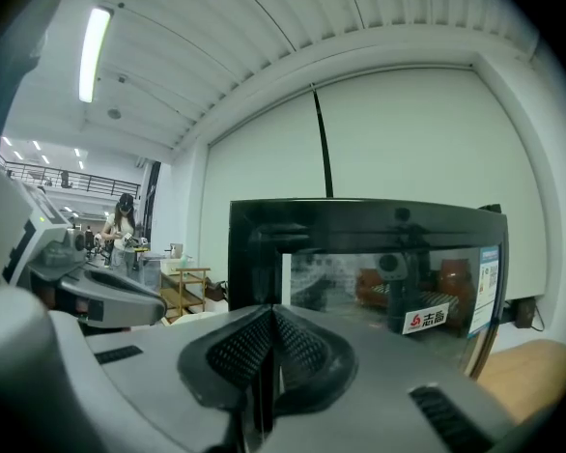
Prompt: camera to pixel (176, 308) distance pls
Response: 1.09 metres

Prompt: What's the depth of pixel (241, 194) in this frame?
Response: 1.49 metres

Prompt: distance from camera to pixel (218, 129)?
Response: 1.70 metres

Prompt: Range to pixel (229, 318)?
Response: 0.08 metres

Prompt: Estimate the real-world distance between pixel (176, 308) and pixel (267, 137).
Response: 1.93 metres

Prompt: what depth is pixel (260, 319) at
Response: 0.09 metres

